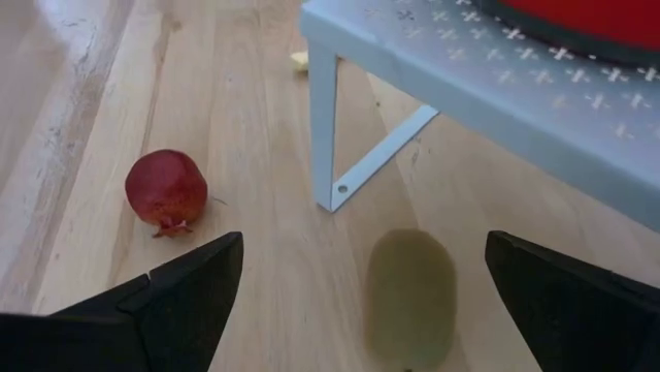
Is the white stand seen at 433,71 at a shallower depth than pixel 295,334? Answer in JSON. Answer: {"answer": true}
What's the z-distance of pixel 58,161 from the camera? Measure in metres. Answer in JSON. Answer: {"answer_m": 0.247}
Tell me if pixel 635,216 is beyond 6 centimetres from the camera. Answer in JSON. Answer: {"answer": true}
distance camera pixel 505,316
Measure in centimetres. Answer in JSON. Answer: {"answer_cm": 19.0}
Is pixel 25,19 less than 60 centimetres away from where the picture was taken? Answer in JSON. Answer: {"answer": true}
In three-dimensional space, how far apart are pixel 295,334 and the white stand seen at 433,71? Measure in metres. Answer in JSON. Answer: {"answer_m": 0.151}
